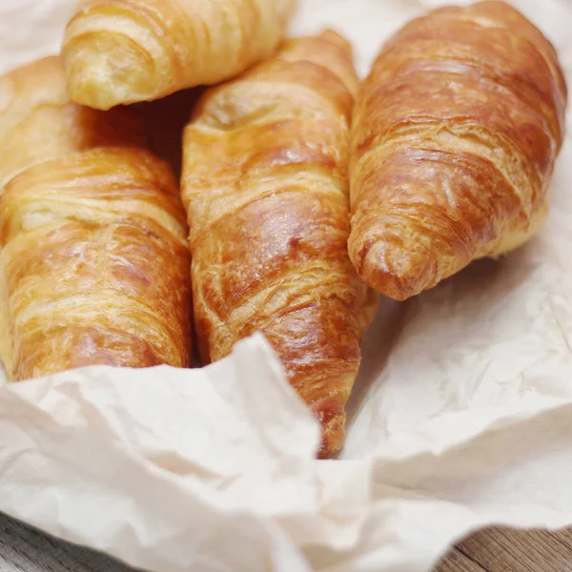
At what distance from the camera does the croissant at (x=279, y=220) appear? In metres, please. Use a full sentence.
The depth of the croissant at (x=279, y=220) is 0.383 metres.

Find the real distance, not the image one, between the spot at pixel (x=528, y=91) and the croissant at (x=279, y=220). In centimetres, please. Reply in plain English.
Straight-line distance, the spot at pixel (x=528, y=91) to the croissant at (x=279, y=220): 9.3 centimetres.

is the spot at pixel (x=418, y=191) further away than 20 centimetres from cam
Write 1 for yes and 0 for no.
1

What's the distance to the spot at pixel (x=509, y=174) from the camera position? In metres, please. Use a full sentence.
From the viewpoint of this photo, the spot at pixel (x=509, y=174) is 0.386 metres away.

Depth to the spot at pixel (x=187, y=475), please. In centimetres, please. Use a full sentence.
The spot at pixel (x=187, y=475) appears at a camera distance of 32.0 centimetres.

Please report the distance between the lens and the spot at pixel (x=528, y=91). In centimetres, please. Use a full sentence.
In camera coordinates, the spot at pixel (x=528, y=91) has a depth of 39.9 centimetres.

